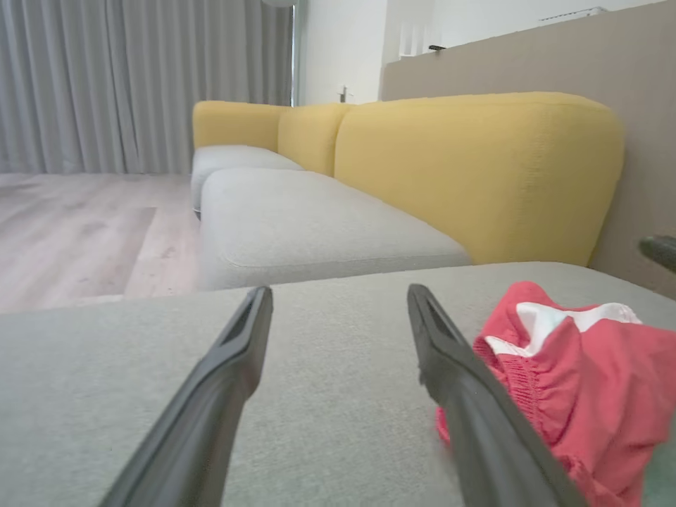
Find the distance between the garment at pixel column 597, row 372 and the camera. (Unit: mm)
240 millimeters
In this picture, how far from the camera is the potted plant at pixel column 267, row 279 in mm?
can't see any potted plant
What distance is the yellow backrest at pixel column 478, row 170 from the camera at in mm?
818 millimeters
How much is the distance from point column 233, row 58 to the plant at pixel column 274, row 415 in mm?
not visible
